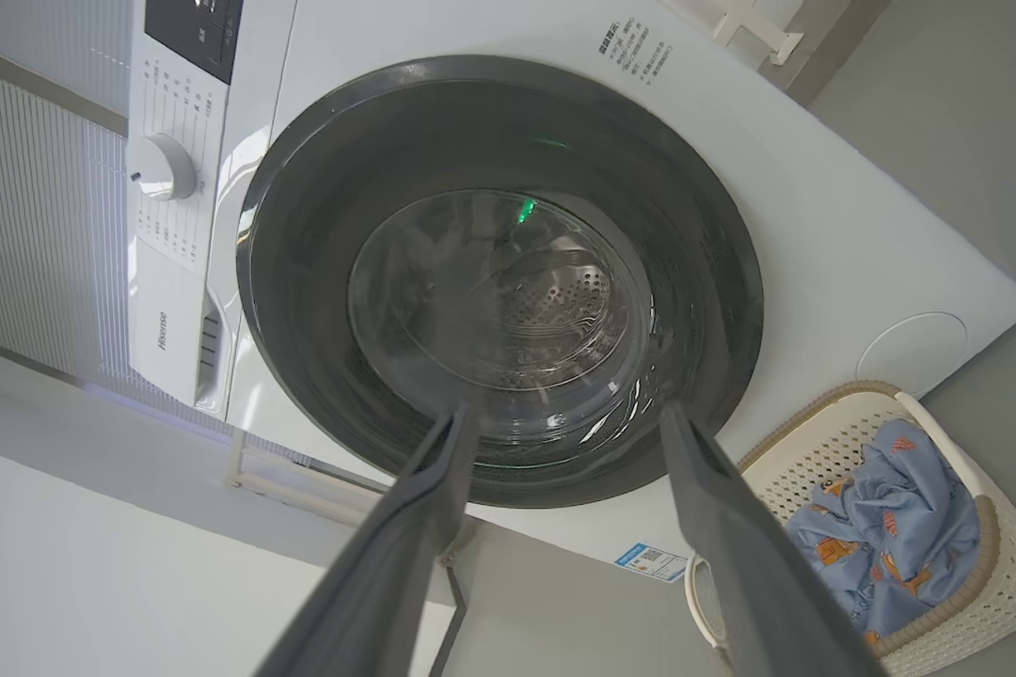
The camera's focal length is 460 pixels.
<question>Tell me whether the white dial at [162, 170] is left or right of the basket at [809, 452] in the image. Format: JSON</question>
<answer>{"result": "left"}</answer>
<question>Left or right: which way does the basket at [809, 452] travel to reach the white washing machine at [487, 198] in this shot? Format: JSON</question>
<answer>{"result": "left"}</answer>
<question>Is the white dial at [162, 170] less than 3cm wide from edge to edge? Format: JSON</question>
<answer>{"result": false}</answer>
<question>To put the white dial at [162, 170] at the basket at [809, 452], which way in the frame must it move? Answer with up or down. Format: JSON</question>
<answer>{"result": "down"}</answer>
